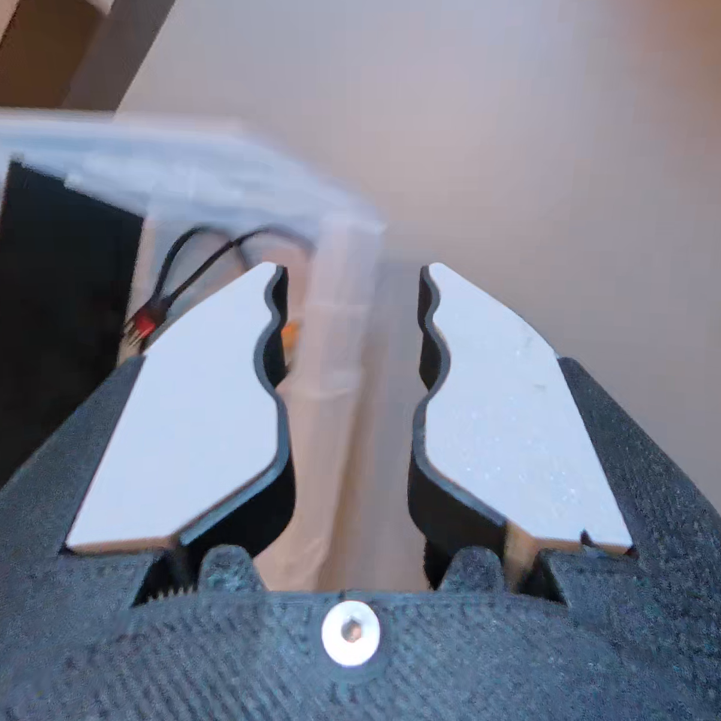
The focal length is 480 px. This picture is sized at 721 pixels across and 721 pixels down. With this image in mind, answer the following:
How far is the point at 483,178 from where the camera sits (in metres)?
0.196

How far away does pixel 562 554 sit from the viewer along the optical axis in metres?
0.065

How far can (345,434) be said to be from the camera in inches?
7.88

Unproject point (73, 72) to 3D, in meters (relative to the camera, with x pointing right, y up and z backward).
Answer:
(-0.185, 0.188, -0.288)

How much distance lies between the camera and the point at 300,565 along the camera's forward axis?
0.639 ft

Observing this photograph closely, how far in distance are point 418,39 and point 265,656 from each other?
23.2cm

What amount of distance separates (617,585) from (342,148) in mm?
207

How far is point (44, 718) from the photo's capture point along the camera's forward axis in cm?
4.8

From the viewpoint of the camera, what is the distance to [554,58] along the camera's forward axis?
7.10 inches

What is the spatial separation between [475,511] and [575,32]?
197 mm

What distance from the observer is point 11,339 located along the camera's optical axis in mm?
216

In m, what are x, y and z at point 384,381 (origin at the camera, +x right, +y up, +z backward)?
(0.011, -0.007, -0.220)

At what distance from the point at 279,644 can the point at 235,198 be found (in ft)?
0.567

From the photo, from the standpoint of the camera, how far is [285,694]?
0.050 meters

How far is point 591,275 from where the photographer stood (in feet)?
0.602

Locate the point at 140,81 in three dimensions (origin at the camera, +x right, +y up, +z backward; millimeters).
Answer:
(-131, 168, -267)
